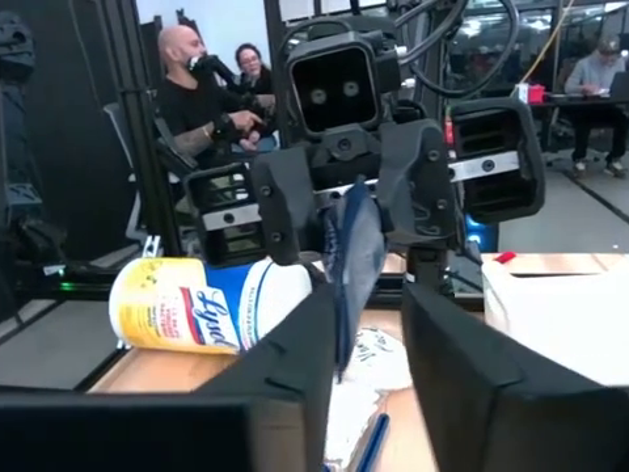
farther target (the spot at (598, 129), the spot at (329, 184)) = the spot at (598, 129)
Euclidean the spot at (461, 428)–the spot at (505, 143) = 181 mm
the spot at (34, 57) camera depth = 729 mm
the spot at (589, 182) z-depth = 3575 mm
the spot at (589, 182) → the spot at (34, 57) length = 4038 mm
